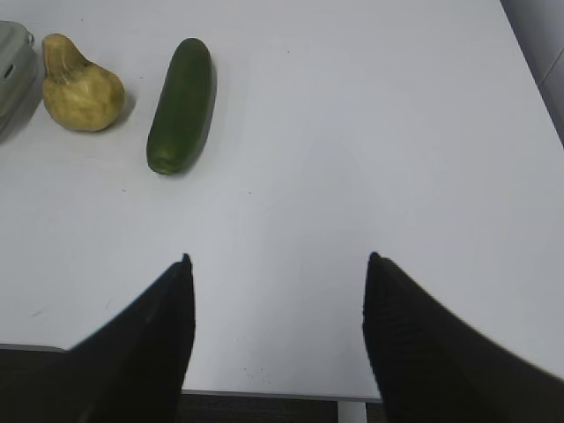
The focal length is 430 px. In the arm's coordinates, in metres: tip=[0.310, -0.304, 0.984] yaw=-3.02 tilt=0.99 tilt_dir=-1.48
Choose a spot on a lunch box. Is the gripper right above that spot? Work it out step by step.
Lunch box: pixel (12, 76)
Spot straight below the gripper: (262, 395)
Error right in the image ≈ -0.235 m
Error up in the image ≈ 0.275 m
Image right, in the arm's axes = (cos(yaw), sin(yaw)) = (cos(-3.02), sin(-3.02)) = (-0.993, -0.121)
Image up, in the arm's axes = (-sin(yaw), cos(yaw)) = (0.121, -0.993)
Move = error right × image right + error up × image up = -0.235 × (-0.993, -0.121) + 0.275 × (0.121, -0.993) = (0.267, -0.245) m
Target = tip + move = (0.310, -0.304) + (0.267, -0.245) = (0.577, -0.549) m
Length of the move = √(0.267² + (-0.245)²) = 0.362 m
Lined up (within 0.02 m)? 0.362 ≥ 0.02, so no
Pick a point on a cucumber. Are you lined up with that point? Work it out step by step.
Cucumber: pixel (180, 104)
Spot straight below the gripper: (262, 395)
Error right in the image ≈ -0.078 m
Error up in the image ≈ 0.244 m
Image right, in the arm's axes = (cos(yaw), sin(yaw)) = (cos(-3.02), sin(-3.02)) = (-0.993, -0.121)
Image up, in the arm's axes = (-sin(yaw), cos(yaw)) = (0.121, -0.993)
Move = error right × image right + error up × image up = -0.078 × (-0.993, -0.121) + 0.244 × (0.121, -0.993) = (0.107, -0.233) m
Target = tip + move = (0.310, -0.304) + (0.107, -0.233) = (0.417, -0.537) m
Length of the move = √(0.107² + (-0.233)²) = 0.256 m
Lined up (within 0.02 m)? 0.256 ≥ 0.02, so no
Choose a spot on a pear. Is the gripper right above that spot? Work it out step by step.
Pear: pixel (81, 91)
Spot straight below the gripper: (262, 395)
Error right in the image ≈ -0.163 m
Error up in the image ≈ 0.247 m
Image right, in the arm's axes = (cos(yaw), sin(yaw)) = (cos(-3.02), sin(-3.02)) = (-0.993, -0.121)
Image up, in the arm's axes = (-sin(yaw), cos(yaw)) = (0.121, -0.993)
Move = error right × image right + error up × image up = -0.163 × (-0.993, -0.121) + 0.247 × (0.121, -0.993) = (0.192, -0.226) m
Target = tip + move = (0.310, -0.304) + (0.192, -0.226) = (0.502, -0.530) m
Length of the move = √(0.192² + (-0.226)²) = 0.297 m
Lined up (within 0.02 m)? 0.297 ≥ 0.02, so no
